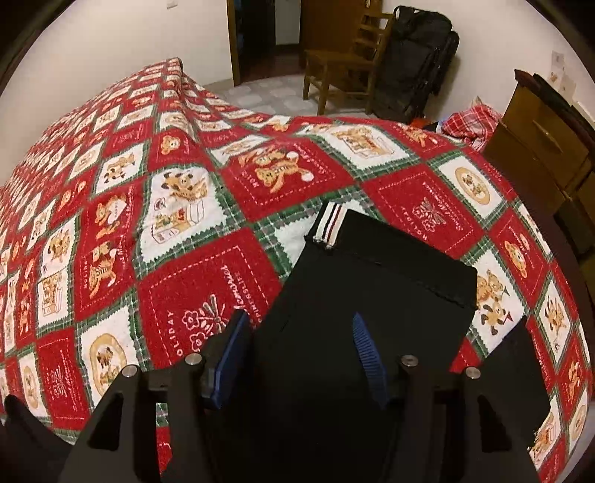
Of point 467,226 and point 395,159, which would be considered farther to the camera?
point 395,159

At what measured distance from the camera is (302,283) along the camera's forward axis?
13.6 centimetres

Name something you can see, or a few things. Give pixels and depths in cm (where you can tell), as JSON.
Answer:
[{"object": "striped band", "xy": [329, 223]}, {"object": "wooden cabinet", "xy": [539, 141]}, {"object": "plaid cloth", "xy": [470, 121], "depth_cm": 63.6}, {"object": "wooden chair", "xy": [342, 60]}, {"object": "black bag", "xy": [417, 56]}]

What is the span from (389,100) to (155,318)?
160.4cm

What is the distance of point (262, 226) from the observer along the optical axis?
0.506 feet

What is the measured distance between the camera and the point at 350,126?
224mm

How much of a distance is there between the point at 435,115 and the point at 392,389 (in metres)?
1.57

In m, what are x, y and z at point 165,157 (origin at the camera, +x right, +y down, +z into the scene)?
(-0.160, -0.117, 0.219)

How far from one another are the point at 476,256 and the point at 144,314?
0.868 feet

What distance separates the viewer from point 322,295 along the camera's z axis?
132 millimetres

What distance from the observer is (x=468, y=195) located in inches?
7.47

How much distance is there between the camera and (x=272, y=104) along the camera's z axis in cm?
140.7

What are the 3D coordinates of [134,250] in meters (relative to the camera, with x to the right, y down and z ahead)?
(-0.136, -0.004, 0.152)

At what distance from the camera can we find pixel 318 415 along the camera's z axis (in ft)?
0.32

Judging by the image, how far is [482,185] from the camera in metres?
0.20

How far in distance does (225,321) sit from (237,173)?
12.6cm

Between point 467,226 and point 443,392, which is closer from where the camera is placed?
point 443,392

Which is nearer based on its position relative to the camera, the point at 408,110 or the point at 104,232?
the point at 104,232
